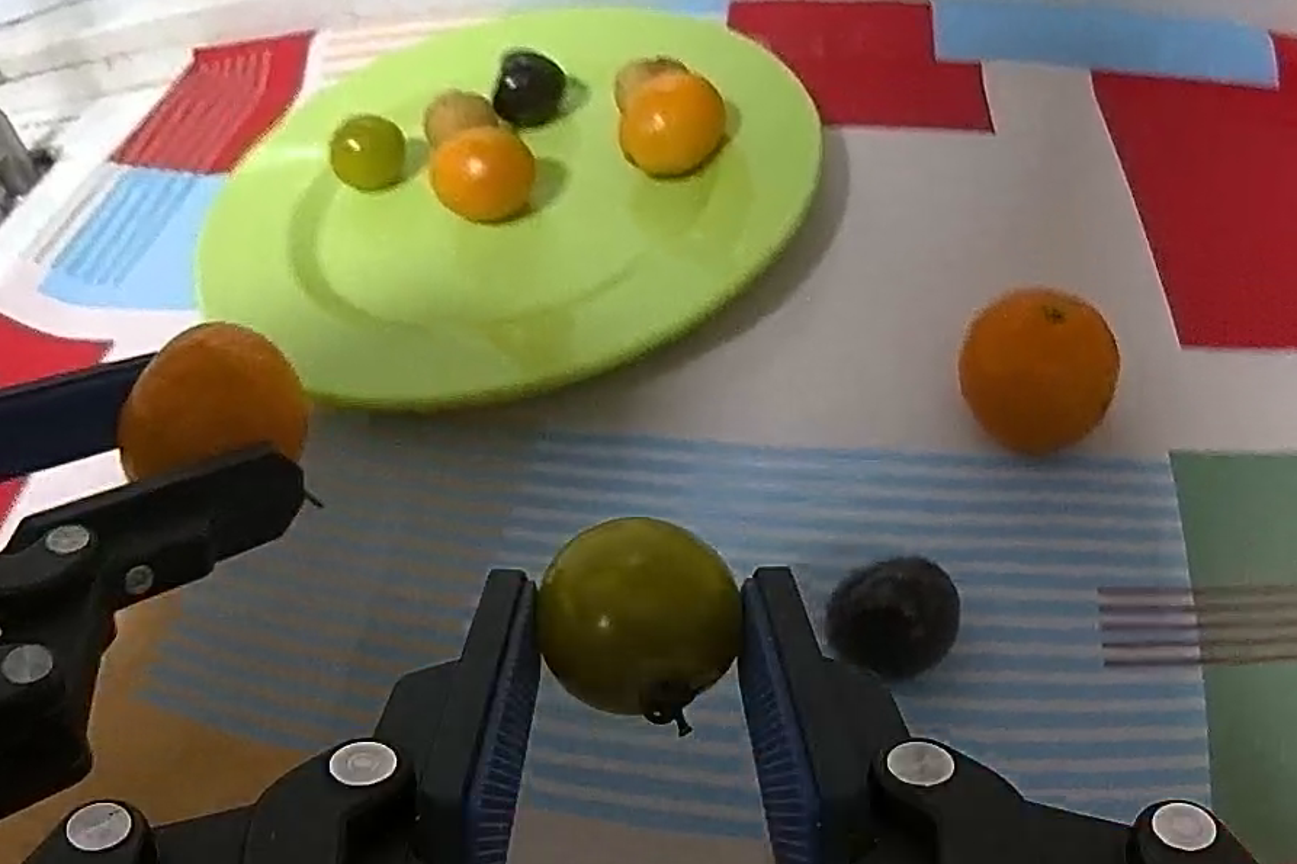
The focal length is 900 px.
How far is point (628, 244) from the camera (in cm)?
27.5
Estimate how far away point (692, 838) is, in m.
0.159
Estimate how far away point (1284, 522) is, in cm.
18.0
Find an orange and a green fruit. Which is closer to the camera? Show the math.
Orange: at (1040, 355), depth ≈ 19.4 cm
Green fruit: at (636, 610), depth ≈ 11.0 cm
Comparison: 11.0 < 19.4
Closer: green fruit
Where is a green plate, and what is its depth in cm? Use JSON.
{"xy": [394, 302], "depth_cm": 27.4}
